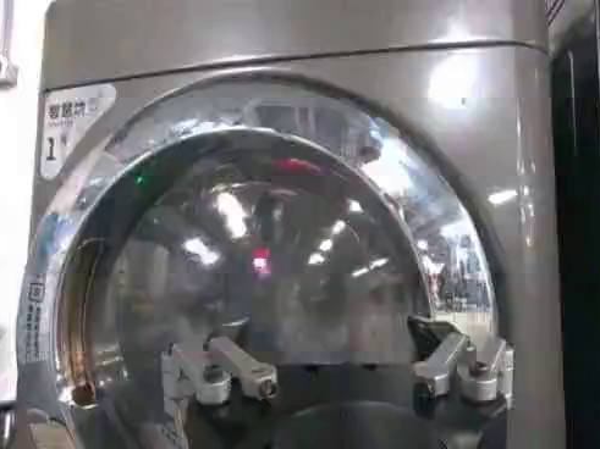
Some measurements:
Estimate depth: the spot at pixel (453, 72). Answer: I'd estimate 479 mm.
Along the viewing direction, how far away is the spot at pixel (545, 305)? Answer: It's roughly 455 mm from the lens.
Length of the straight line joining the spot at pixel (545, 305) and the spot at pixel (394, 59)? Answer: approx 343 mm
